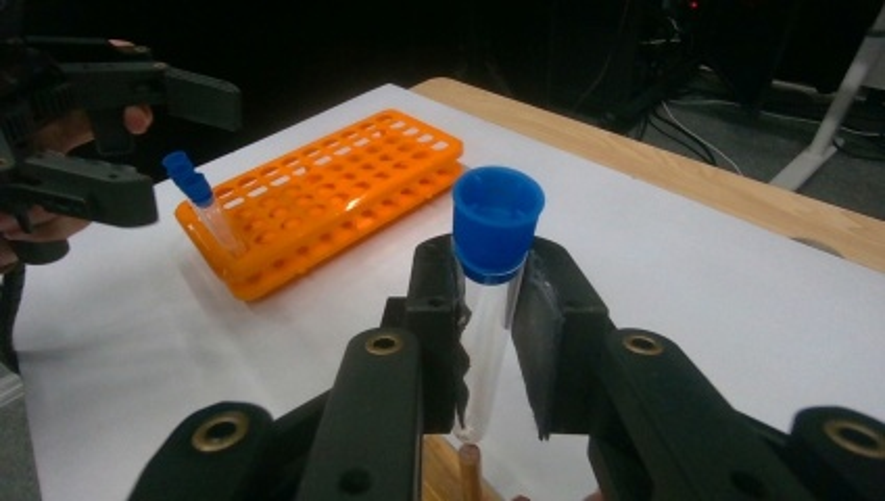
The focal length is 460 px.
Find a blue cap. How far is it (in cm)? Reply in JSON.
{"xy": [499, 195], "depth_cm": 7.8}
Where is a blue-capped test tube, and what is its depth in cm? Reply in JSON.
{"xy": [188, 180], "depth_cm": 29.4}
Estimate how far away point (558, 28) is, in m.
1.47
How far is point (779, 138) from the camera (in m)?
1.58
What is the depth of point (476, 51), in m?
1.63
